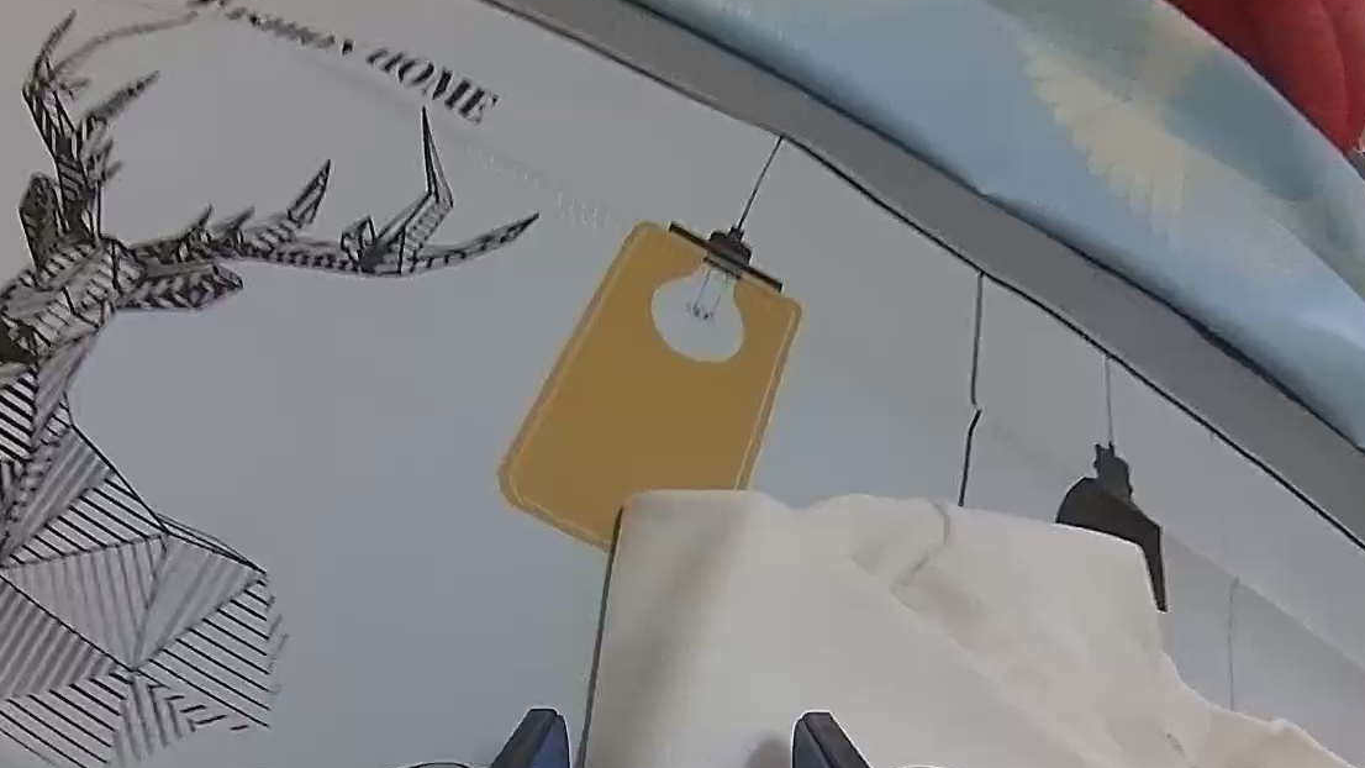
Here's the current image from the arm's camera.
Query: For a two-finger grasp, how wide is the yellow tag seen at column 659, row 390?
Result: Width-wise, the yellow tag seen at column 659, row 390 comes in at 0.060 m.
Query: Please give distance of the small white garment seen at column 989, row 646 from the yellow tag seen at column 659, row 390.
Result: As the crow flies, the small white garment seen at column 989, row 646 to the yellow tag seen at column 659, row 390 is 0.111 m.
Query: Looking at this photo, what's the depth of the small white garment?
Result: Seen from the camera, the small white garment lies at a depth of 0.224 m.
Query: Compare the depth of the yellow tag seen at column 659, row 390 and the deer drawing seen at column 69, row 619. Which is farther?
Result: Of the yellow tag seen at column 659, row 390 and the deer drawing seen at column 69, row 619, the one farther from the camera is the yellow tag.
